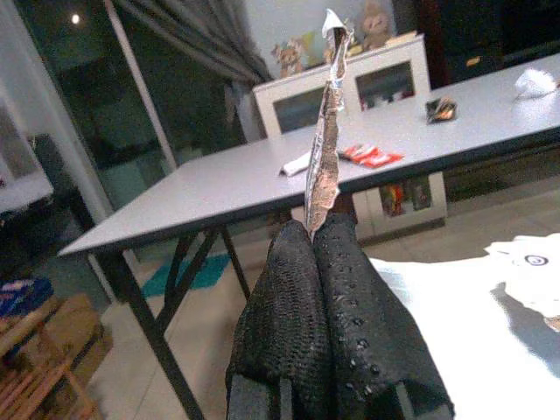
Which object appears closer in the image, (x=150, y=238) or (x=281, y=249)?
(x=281, y=249)

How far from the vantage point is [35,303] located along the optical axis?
1.208 m

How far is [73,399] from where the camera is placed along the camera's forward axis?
43.06 inches

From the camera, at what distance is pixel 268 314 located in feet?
0.204

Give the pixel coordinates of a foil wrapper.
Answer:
[325,130]

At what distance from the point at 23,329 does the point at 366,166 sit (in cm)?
98.1

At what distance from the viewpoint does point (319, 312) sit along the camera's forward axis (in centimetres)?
6.2

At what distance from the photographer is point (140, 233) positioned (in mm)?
594

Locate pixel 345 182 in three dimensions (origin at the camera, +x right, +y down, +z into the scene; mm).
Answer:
(95, -42, 534)

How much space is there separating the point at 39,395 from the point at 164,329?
504mm

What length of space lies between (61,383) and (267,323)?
51.91 inches

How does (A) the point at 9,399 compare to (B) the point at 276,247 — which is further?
(A) the point at 9,399

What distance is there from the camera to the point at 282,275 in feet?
0.224

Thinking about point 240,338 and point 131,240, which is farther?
point 131,240

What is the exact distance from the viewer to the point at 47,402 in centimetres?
101.8

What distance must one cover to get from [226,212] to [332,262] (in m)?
0.495

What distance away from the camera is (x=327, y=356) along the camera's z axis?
57 millimetres

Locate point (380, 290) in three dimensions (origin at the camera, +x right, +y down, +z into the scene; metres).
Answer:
(0.018, 0.015, 0.066)
